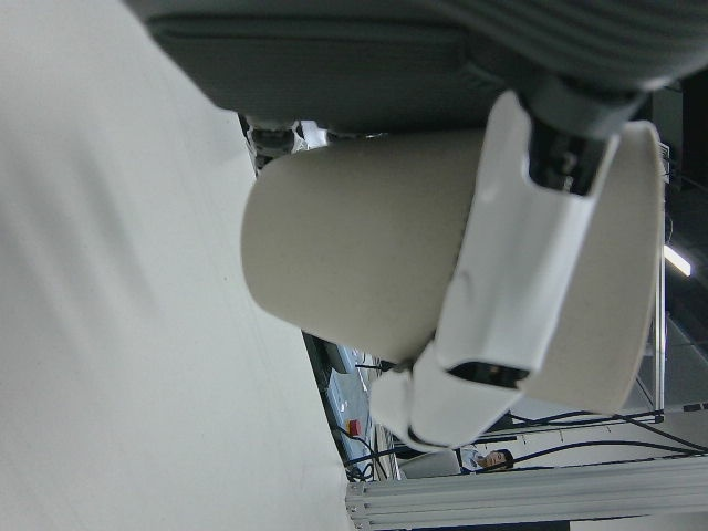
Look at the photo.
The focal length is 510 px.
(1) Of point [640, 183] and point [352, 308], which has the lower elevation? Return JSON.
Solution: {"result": "point [352, 308]"}
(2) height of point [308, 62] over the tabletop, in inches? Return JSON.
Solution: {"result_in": 7}
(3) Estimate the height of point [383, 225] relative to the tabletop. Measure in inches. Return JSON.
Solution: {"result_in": 8}
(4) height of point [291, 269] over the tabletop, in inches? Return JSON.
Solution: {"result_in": 7}
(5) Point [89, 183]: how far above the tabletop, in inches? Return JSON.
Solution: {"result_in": 0}
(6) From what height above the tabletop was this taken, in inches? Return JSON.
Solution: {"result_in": 8}
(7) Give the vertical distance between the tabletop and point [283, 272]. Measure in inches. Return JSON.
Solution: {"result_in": 6}
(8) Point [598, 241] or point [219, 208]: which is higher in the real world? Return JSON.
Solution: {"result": "point [598, 241]"}
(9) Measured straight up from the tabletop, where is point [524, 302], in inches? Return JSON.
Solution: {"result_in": 9}
